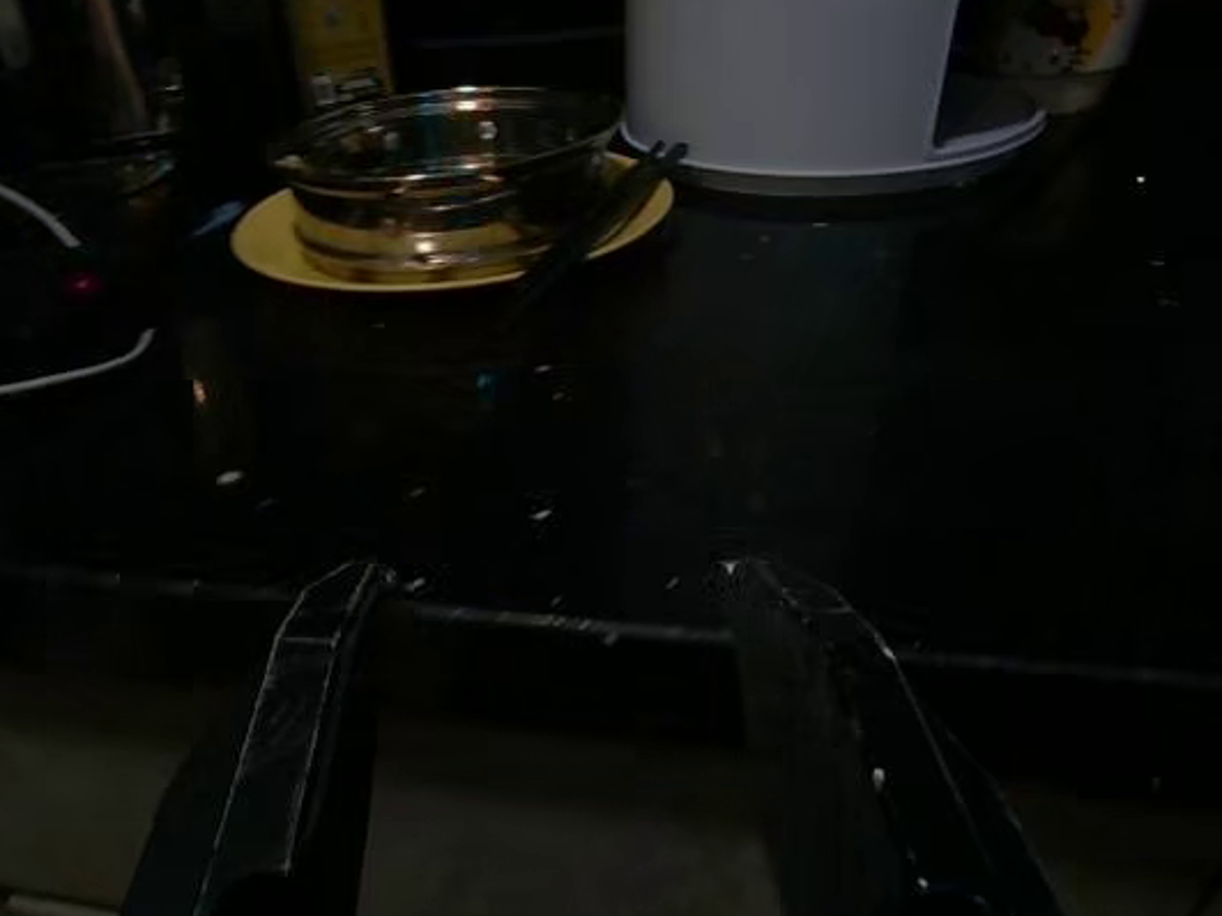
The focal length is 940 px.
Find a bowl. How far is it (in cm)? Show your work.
Position in the image: (459, 180)
Opposite edges: (296, 196), (601, 169)
Size in pixels = √((601 - 296)² + (196 - 169)²) = 306 px
Real size ≈ 14.2 cm
Distance = focal length × real size / size in pixels = 940 × 14.2 / 306 = 43.6 cm
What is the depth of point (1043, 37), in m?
0.57
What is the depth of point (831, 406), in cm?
31.7
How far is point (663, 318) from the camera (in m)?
0.39
